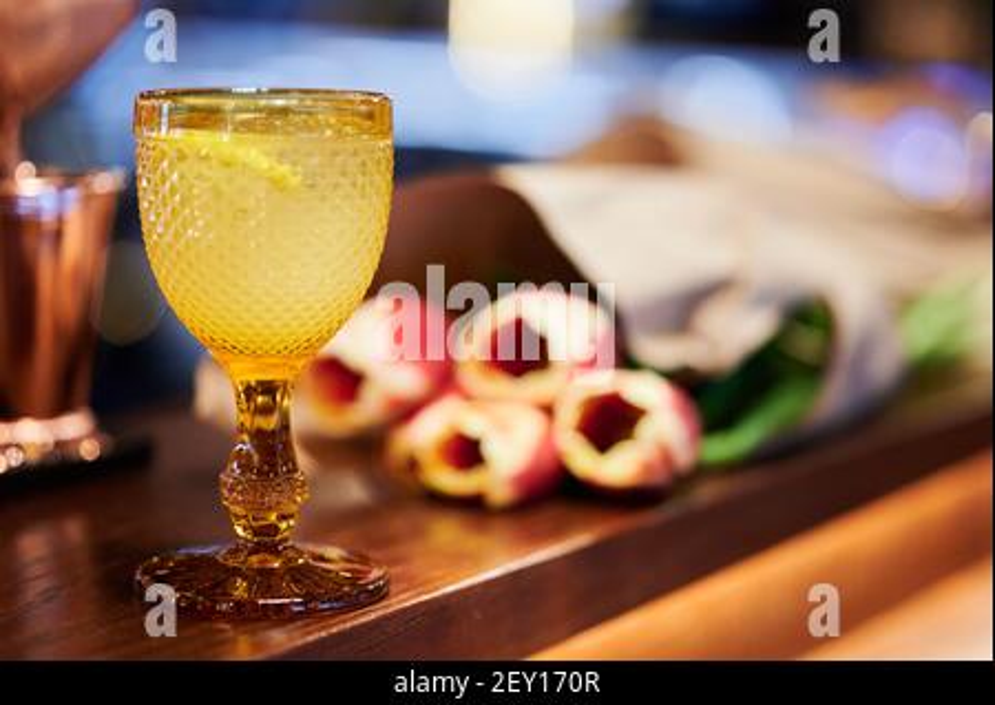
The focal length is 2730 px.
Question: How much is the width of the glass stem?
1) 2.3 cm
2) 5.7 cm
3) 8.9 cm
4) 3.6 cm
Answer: 1

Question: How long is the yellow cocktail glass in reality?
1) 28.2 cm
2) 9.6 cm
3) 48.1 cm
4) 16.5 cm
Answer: 4

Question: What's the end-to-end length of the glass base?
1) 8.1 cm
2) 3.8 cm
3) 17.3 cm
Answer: 1

